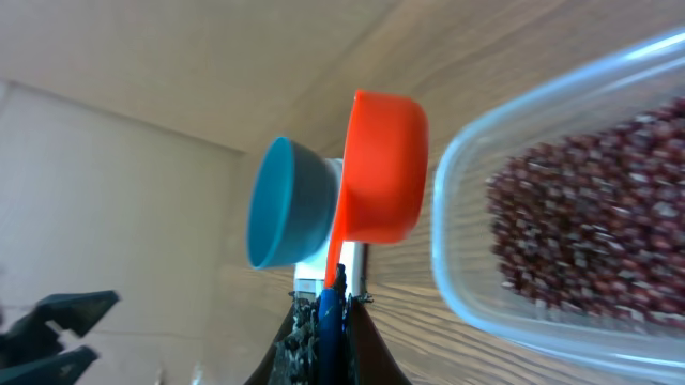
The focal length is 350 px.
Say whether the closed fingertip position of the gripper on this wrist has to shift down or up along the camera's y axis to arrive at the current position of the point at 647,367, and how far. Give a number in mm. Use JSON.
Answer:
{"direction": "down", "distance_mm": 26}

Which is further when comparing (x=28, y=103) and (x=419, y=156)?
(x=28, y=103)

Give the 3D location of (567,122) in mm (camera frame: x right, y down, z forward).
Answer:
(113, -34, 171)

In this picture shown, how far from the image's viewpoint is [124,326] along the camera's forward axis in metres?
1.024

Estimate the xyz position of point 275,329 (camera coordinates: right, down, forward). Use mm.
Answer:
(-108, 234, 583)

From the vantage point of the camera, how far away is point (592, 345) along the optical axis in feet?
0.438

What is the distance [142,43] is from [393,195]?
0.723 metres

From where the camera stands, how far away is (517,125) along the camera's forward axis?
185 millimetres

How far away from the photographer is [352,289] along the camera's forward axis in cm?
37.6

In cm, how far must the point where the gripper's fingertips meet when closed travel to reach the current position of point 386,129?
6.4

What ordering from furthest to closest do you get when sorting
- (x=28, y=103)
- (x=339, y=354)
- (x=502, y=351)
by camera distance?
(x=28, y=103) > (x=502, y=351) > (x=339, y=354)

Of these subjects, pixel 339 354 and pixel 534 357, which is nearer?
pixel 339 354

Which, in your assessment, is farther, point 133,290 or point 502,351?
point 133,290

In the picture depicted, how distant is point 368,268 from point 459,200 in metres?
0.199

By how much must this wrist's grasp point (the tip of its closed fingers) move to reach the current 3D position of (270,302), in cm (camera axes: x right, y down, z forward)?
(-12.6, 16.9, 53.9)

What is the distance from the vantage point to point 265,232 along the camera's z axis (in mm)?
490

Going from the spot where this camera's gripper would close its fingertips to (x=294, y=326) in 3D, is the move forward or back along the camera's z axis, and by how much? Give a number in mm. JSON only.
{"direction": "back", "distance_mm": 23}

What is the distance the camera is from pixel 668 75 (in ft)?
0.436

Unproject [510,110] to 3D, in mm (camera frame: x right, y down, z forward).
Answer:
(89, -42, 180)

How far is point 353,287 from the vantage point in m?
0.378

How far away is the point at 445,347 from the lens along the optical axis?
27.3 cm

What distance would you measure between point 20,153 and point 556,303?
1240 millimetres

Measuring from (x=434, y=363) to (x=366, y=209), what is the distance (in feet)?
0.712

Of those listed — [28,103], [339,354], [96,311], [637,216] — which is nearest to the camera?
[339,354]

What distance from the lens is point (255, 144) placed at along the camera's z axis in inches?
41.34

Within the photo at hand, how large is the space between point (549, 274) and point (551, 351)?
0.155ft

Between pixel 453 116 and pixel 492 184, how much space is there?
0.418 feet
